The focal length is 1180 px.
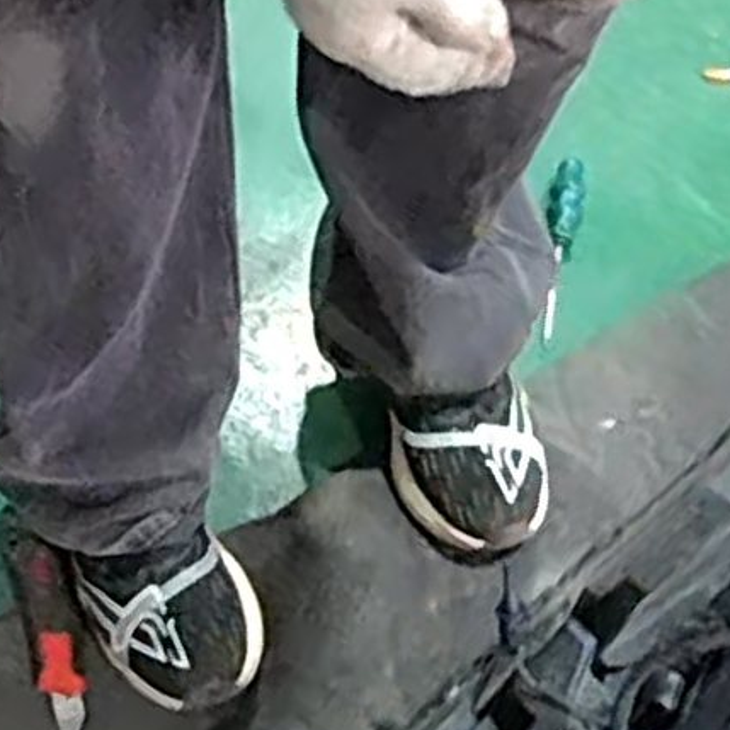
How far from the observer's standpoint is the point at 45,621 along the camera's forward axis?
2.573 feet

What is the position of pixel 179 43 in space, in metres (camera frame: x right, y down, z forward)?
(-0.095, -0.159, 0.603)

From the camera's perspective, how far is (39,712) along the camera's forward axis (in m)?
0.755

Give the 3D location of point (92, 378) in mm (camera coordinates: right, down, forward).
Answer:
(-172, 9, 729)

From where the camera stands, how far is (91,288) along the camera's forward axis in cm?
66.0

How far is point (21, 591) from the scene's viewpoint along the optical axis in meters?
0.799

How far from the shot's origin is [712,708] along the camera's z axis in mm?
669

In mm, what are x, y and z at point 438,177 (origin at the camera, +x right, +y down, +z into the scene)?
(41, -112, 750)

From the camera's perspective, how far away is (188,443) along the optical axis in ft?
2.454

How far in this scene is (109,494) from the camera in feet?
2.419

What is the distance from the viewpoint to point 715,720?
2.182ft

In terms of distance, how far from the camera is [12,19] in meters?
0.547
